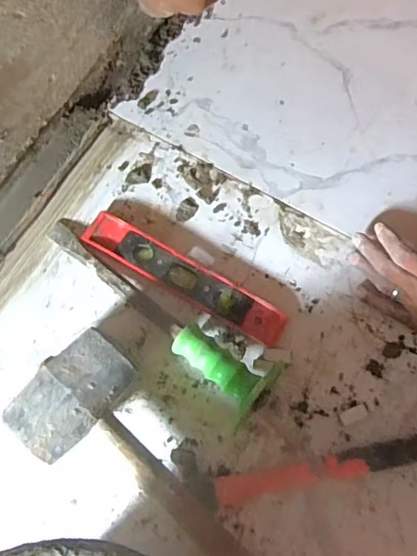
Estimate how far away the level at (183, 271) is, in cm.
51.5
